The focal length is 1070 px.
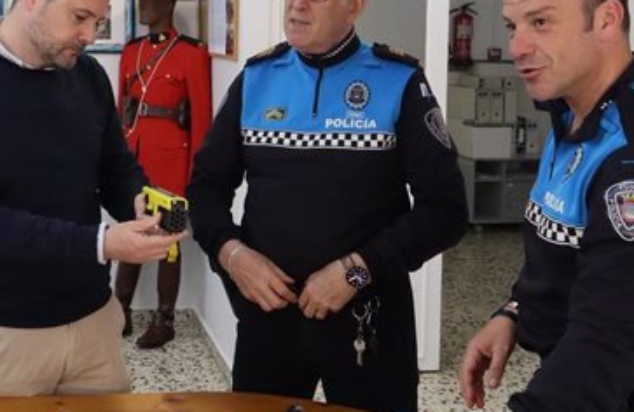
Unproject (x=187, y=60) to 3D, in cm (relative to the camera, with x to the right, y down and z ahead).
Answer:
(-62, -70, 511)

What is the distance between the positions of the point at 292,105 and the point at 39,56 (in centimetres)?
59

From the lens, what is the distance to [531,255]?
73.7 inches

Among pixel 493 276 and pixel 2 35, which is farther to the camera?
pixel 493 276

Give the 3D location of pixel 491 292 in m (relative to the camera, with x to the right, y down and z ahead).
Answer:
(1.04, 0.52, 6.59)

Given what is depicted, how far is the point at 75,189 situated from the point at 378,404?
2.73 ft

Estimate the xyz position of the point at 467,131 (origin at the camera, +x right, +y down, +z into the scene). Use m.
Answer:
(1.19, -0.60, 8.68)

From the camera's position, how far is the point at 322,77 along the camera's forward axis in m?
2.49

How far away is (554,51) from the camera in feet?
5.63

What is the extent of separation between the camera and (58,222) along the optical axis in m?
2.09

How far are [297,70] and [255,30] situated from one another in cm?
187

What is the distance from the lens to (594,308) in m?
1.57

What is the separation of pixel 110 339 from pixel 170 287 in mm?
3018

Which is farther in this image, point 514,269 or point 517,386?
point 514,269

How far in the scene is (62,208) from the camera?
7.55 ft

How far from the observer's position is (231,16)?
4.45 meters

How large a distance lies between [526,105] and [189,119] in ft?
15.1

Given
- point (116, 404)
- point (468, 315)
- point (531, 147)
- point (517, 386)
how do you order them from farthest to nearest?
1. point (531, 147)
2. point (468, 315)
3. point (517, 386)
4. point (116, 404)

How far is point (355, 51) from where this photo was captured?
2513 mm

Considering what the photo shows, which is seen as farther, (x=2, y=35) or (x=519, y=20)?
(x=2, y=35)

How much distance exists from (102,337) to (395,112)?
2.74 feet

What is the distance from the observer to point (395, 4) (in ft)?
14.9

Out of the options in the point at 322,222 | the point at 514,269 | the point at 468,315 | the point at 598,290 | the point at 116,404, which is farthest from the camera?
the point at 514,269
